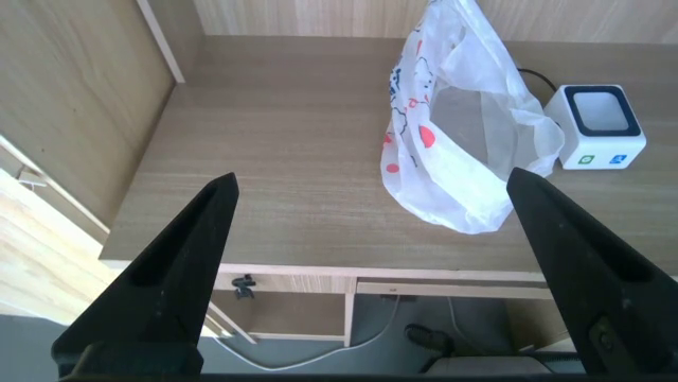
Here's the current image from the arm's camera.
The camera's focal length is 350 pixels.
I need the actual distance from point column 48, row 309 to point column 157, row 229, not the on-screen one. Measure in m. 0.635
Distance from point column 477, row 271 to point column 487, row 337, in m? 0.738
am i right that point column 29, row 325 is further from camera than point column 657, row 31 Yes
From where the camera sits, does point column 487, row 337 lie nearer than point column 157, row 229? No
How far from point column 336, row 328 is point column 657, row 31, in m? 0.909
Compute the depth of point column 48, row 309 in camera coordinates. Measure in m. 0.830
